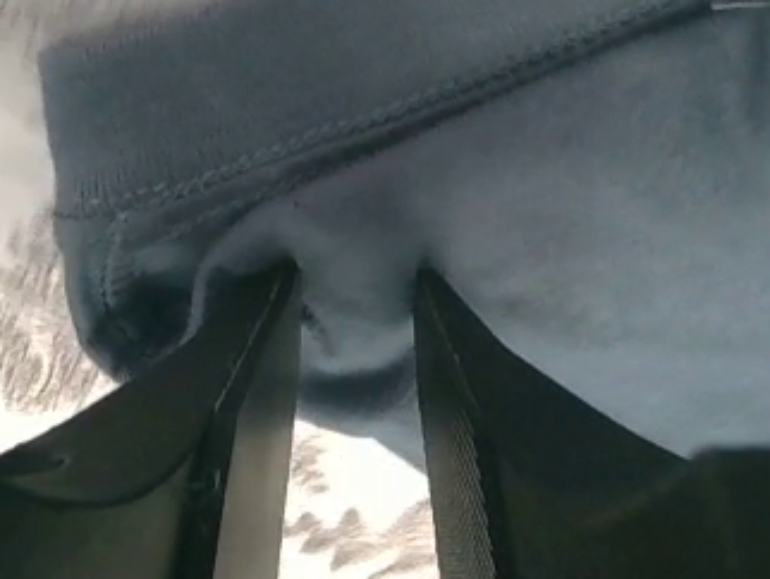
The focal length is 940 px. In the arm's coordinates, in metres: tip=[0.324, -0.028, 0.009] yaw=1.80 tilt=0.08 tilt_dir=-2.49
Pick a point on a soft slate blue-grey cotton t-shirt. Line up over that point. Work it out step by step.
Soft slate blue-grey cotton t-shirt: at (747, 92)
Where the gripper would land: (350, 285)
Offset right in the image: about 0.047 m
Offset up in the image: about 0.048 m
Image right, in the arm's axes = (cos(yaw), sin(yaw)) = (cos(1.80), sin(1.80)) = (-0.227, 0.974)
Image up, in the arm's axes = (-sin(yaw), cos(yaw)) = (-0.974, -0.227)
Move = offset right * image right + offset up * image up = 0.047 * (-0.227, 0.974) + 0.048 * (-0.974, -0.227) = (-0.057, 0.035) m
New position = tip + move = (0.324, -0.028) + (-0.057, 0.035) = (0.267, 0.007) m
Length of the move = sqrt((-0.057)^2 + 0.035^2) = 0.067 m
Already lined up (within 0.02 m)? 0.067 >= 0.02, so no
